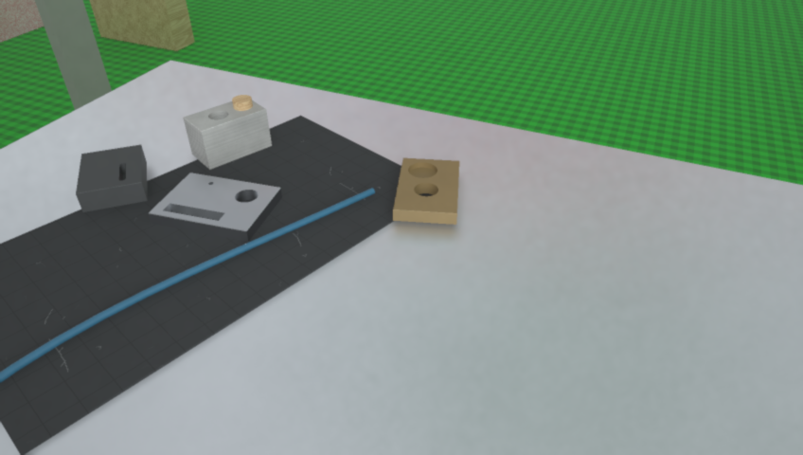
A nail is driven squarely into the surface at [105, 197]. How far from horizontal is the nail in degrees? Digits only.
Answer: 0
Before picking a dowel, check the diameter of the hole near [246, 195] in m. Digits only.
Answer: 0.021
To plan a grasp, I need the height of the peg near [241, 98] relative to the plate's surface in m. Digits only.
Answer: 0.009
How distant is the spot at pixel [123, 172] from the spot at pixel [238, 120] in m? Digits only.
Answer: 0.121
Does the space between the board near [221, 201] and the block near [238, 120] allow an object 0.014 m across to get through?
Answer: Yes
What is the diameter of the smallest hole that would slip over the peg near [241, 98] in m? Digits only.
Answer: 0.020
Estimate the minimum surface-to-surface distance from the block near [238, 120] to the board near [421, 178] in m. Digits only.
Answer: 0.149
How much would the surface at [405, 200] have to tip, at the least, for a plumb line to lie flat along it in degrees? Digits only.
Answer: 90
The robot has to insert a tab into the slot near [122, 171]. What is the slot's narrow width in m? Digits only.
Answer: 0.006
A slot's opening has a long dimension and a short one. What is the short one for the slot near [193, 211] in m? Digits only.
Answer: 0.012
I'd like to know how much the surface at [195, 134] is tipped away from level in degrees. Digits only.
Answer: 89
